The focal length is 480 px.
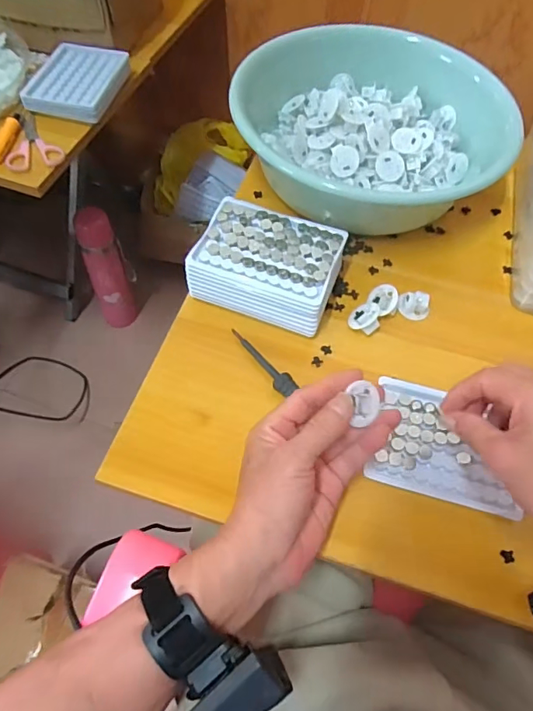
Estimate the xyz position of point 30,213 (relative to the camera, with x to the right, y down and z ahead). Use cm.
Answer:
(-47.0, -28.2, 96.3)

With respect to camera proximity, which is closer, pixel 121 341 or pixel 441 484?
pixel 441 484

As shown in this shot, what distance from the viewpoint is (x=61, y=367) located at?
900 mm

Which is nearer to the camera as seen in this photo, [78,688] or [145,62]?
[78,688]

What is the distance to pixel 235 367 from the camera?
43.9cm

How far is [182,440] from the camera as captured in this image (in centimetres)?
40.6

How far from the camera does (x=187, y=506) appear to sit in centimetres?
38.2

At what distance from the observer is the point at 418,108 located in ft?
1.817

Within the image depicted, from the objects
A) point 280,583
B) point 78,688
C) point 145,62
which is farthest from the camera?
point 145,62

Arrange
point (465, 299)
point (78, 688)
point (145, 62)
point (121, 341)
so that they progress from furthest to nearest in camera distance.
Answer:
point (121, 341)
point (145, 62)
point (465, 299)
point (78, 688)

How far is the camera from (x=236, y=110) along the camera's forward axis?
46.8 centimetres

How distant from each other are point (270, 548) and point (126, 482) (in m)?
0.141

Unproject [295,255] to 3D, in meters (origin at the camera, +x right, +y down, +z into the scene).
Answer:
(0.026, -0.091, 0.440)

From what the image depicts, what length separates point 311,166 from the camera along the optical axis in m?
0.518

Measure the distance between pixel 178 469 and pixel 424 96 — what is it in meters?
0.499

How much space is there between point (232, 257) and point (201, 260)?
28mm

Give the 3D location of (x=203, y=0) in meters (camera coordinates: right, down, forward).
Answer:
(-0.094, -0.526, 0.717)

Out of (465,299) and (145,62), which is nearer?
(465,299)

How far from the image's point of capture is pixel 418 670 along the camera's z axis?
349 millimetres

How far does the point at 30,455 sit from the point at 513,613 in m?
0.760

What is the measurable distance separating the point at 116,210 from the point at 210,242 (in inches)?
23.16

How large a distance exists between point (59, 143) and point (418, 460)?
1.710ft

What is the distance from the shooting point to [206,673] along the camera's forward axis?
0.287 m
